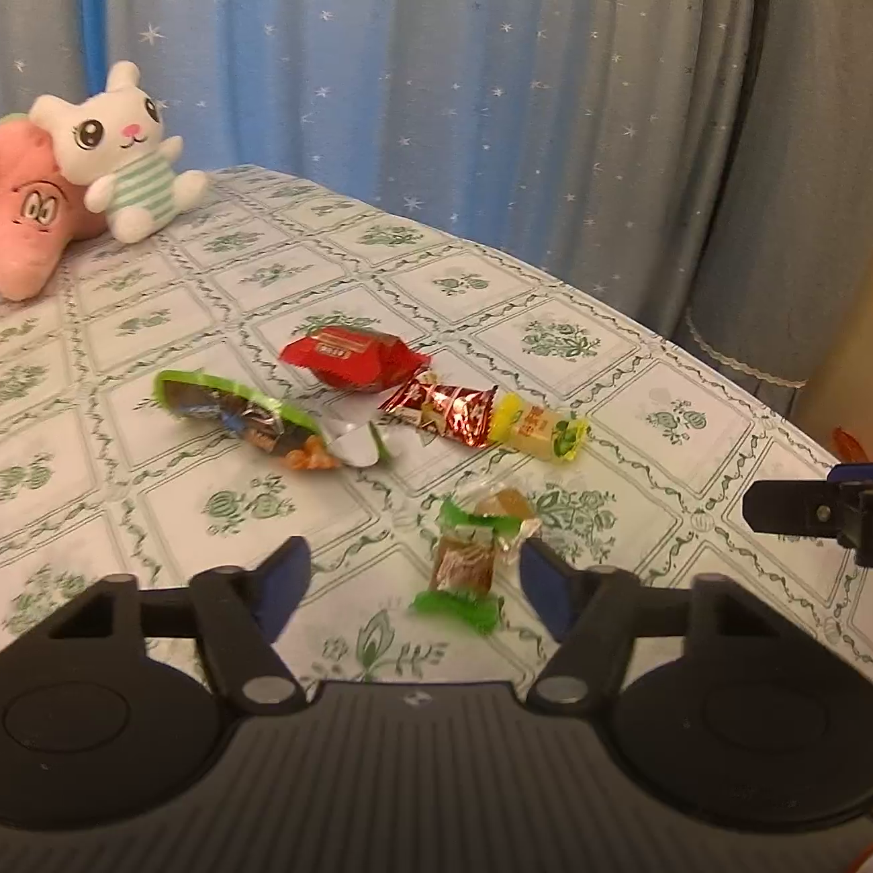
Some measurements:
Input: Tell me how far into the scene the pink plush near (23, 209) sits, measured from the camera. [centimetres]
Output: 32.1 cm
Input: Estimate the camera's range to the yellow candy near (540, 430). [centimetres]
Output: 22.2 cm
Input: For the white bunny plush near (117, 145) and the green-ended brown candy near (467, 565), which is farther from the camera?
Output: the white bunny plush
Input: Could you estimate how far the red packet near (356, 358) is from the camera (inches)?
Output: 8.7 in
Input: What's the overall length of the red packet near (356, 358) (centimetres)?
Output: 7.3 cm
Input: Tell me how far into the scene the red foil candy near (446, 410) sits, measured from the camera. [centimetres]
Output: 22.8 cm
